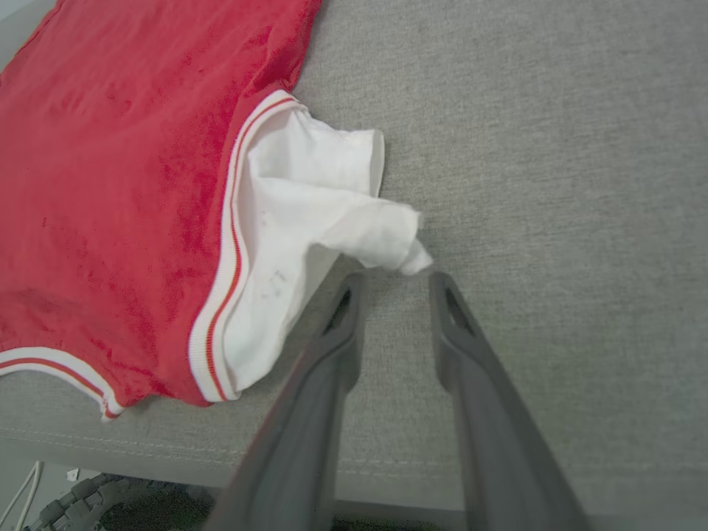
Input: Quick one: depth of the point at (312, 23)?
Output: Close to 20.5 centimetres.
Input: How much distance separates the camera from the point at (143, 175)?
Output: It's about 20.6 centimetres away.
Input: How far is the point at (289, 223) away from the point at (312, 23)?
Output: The distance is about 13.5 centimetres.
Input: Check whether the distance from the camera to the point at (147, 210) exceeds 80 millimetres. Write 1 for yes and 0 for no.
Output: 1
